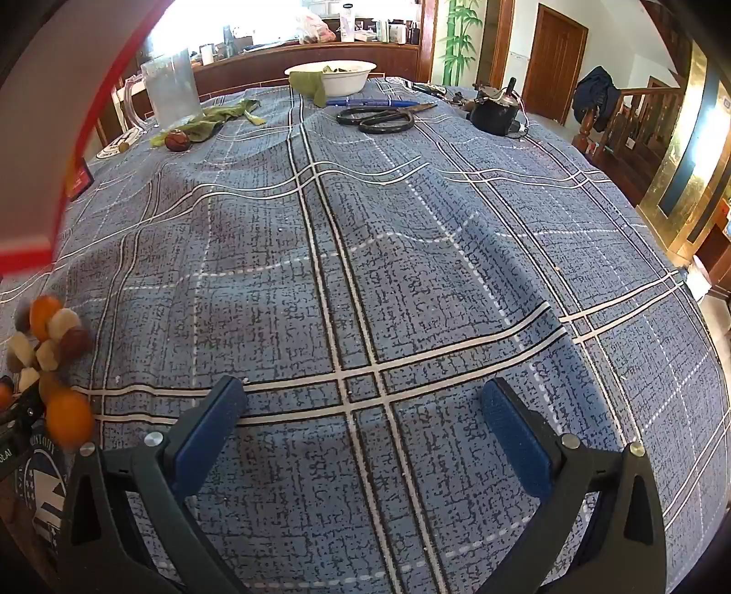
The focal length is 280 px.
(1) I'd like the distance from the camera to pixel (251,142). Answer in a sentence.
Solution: The distance from the camera to pixel (251,142) comes out to 25.4 cm.
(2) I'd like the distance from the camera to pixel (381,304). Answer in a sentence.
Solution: The distance from the camera to pixel (381,304) comes out to 13.5 cm.
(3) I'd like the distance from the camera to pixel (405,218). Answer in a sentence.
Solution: The distance from the camera to pixel (405,218) comes out to 17.5 cm.
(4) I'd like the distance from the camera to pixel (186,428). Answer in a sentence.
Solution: The distance from the camera to pixel (186,428) comes out to 6.6 cm.
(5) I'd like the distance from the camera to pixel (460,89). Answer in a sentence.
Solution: The distance from the camera to pixel (460,89) comes out to 43.4 cm.
